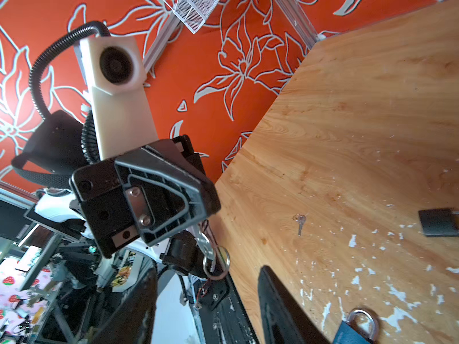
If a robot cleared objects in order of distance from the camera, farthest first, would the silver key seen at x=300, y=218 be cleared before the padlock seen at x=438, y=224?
Yes.
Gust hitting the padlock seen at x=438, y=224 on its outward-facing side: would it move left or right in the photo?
Left.
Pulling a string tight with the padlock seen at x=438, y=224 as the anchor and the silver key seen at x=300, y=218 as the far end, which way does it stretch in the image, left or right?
Left.
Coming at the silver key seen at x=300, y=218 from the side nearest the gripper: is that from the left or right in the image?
Left.
